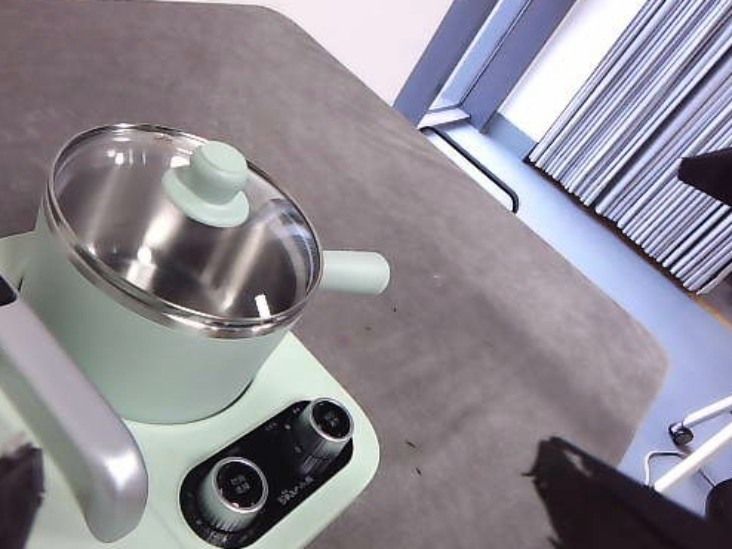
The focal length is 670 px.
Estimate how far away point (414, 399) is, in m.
0.580
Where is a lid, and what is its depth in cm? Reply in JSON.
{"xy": [166, 217], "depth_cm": 34.9}
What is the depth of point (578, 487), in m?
0.104
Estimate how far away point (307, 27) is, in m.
1.213
